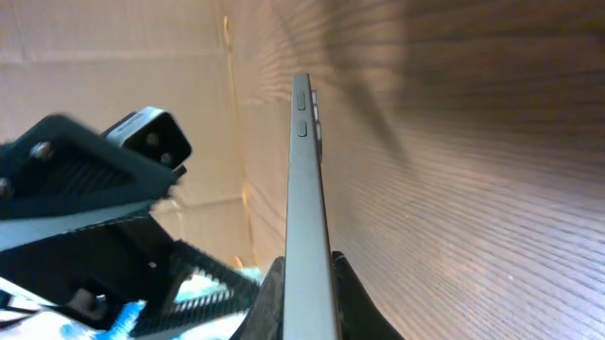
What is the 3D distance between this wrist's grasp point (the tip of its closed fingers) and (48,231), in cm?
9.0

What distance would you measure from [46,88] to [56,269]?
0.679 m

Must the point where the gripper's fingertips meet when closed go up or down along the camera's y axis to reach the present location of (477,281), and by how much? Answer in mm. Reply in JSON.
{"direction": "down", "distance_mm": 23}

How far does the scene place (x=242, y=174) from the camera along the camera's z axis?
83.1cm

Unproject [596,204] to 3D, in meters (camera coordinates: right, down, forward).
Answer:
(0.101, 0.012, 0.104)

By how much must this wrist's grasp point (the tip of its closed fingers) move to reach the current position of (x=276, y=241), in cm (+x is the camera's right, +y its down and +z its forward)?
(-4.4, 10.4, 49.0)

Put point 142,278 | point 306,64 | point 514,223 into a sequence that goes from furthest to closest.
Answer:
1. point 306,64
2. point 142,278
3. point 514,223

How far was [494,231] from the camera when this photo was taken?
0.142m

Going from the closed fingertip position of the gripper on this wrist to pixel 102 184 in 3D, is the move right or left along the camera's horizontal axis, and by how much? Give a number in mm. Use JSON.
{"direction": "left", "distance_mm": 79}

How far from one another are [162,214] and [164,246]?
0.637 metres

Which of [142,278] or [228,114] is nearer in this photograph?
[142,278]

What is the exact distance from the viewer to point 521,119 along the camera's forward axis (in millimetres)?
123

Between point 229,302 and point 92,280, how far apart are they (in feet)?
0.246

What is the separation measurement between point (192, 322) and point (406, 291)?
0.142 m

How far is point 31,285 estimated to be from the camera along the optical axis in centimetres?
13.2

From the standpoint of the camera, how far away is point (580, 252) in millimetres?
110

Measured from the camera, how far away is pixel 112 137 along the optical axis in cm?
19.8

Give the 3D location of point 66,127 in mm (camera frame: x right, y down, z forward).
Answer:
(-102, -18, 133)

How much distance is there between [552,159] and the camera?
11.4cm

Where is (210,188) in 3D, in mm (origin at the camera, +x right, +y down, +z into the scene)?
(-237, 53, 813)

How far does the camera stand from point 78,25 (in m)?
0.625

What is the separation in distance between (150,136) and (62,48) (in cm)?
62.0

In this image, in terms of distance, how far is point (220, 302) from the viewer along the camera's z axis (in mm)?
180

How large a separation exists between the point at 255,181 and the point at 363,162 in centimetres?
46.8

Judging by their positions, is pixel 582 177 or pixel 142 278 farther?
pixel 142 278

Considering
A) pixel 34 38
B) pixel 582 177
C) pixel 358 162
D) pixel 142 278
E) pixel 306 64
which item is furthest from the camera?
pixel 34 38

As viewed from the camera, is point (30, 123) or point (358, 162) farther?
point (30, 123)
